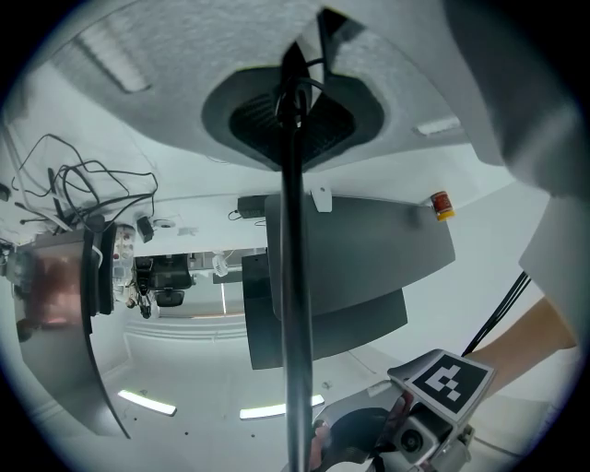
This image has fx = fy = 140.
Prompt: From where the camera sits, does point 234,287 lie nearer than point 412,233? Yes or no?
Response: No.

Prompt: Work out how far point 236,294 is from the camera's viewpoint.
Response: ~311.2 centimeters.

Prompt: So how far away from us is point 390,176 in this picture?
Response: ~26.9 centimeters.

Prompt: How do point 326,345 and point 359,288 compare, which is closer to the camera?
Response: Point 359,288.

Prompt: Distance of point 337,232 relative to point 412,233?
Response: ~28.7 centimeters.

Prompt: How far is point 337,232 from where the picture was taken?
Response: ~29.1 centimeters.

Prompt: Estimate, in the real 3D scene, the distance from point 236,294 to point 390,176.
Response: ~358.4 centimeters.

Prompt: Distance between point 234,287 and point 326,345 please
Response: ~325.6 centimeters.

